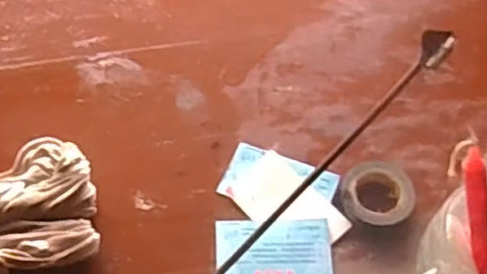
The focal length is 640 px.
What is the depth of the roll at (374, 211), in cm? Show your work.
Opposite edges: (339, 194), (415, 194)
True size ≈ 6.0 cm
Size in pixels = 415 − 339 = 76 px
Depth = focal length × true size ÷ size in pixels = 640 × 6.0 ÷ 76 = 50.5 cm
